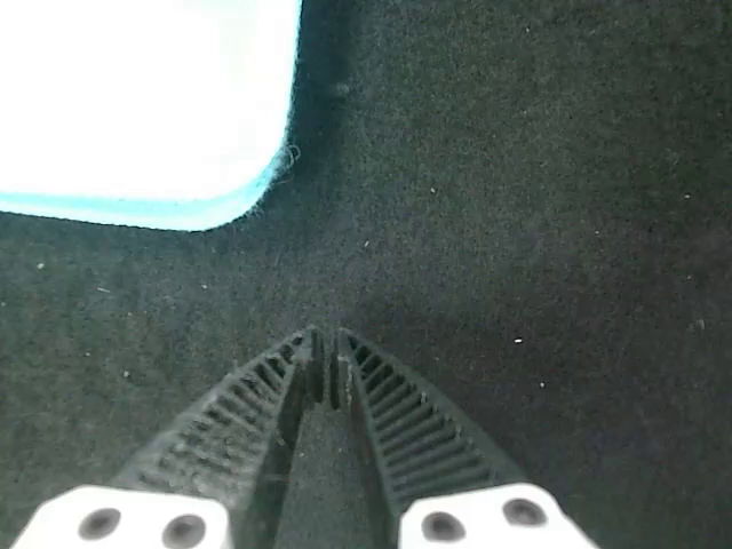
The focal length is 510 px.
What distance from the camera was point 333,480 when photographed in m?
0.14

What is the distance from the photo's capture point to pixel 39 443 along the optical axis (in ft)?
0.47

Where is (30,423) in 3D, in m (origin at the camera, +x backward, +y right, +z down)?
(-0.145, -0.097, 0.042)

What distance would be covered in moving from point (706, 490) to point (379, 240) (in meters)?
0.11

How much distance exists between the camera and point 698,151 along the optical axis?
0.14m

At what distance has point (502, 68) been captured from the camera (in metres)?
0.15

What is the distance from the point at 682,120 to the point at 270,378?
132 millimetres

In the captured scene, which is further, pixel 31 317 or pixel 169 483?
pixel 31 317

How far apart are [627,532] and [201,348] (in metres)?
0.13

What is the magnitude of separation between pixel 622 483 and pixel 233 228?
0.422ft

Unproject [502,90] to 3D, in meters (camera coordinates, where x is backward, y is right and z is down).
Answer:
(-0.148, 0.037, -0.053)

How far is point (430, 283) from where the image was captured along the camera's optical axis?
145 mm

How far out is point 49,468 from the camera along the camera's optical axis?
5.67 inches

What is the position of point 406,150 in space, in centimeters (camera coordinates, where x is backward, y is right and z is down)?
(-14.8, 0.9, -3.6)

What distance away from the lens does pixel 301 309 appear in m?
0.15

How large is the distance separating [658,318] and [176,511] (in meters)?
0.13

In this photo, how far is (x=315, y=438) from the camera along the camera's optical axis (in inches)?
5.58

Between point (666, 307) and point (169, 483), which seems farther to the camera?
point (666, 307)

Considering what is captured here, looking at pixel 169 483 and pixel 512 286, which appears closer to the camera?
pixel 169 483

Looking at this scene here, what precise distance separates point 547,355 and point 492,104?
72mm

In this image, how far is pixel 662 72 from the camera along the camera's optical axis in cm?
14.7
